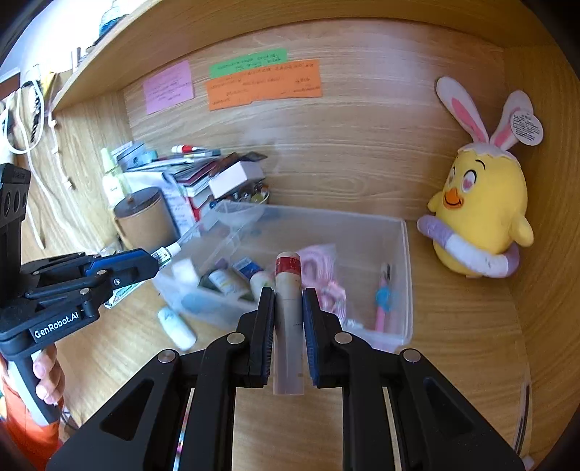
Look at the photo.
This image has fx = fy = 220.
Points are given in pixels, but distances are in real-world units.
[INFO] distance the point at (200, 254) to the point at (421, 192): 0.36 metres.
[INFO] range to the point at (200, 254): 0.29 metres.
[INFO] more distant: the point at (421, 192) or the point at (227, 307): The point at (421, 192).
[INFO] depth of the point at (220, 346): 0.07 metres.
